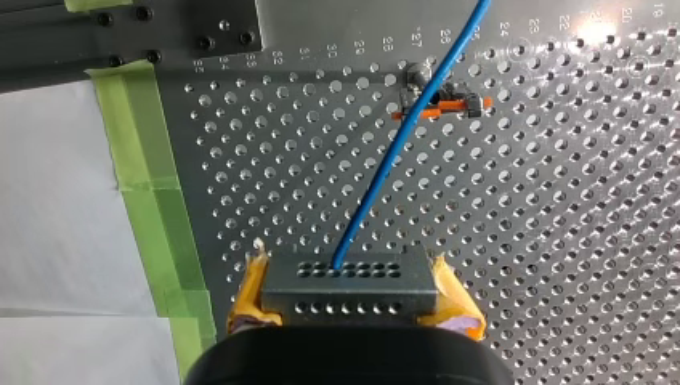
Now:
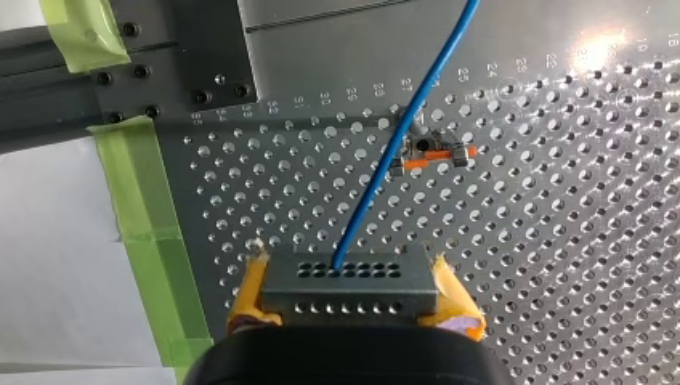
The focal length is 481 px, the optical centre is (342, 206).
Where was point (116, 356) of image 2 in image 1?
[110, 305]
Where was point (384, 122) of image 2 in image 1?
[390, 79]
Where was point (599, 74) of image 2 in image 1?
[611, 39]
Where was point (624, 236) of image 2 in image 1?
[623, 205]
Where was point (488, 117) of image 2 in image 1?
[497, 78]
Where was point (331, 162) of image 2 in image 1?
[334, 118]
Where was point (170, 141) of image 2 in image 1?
[171, 89]
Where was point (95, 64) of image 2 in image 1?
[95, 4]
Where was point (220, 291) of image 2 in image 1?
[218, 243]
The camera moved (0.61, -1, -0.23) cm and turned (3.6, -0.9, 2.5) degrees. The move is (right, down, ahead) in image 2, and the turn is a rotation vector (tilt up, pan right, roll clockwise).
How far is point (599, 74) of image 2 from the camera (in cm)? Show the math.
Match in image 1: (611, 39)
Lens distortion: small
Corrected for the turn = (611, 39) rotated by (-3.6, 0.9, -2.5) degrees = (609, 59)
Disparity in y = 59 - 74 = -15 px
Pixels from centre = 59 - 206 = -147 px
Depth = (focal length × move down - pixels from centre × move ahead) / disparity = (481 × (-1) - (-147) × (-0.23)) / (-15) = (-481 - 33.81) / (-15) = -514.81 / (-15) = 34.3 cm
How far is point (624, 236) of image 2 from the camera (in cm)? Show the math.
Match in image 1: (623, 205)
Lens distortion: small
Corrected for the turn = (623, 205) rotated by (-3.6, 0.9, -2.5) degrees = (634, 223)
Disparity in y = 223 - 236 = -13 px
Pixels from centre = 223 - 206 = 17 px
Depth = (focal length × move down - pixels from centre × move ahead) / disparity = (481 × (-1) - 17 × (-0.23)) / (-13) = (-481 - (-3.91)) / (-13) = -477.09 / (-13) = 36.7 cm
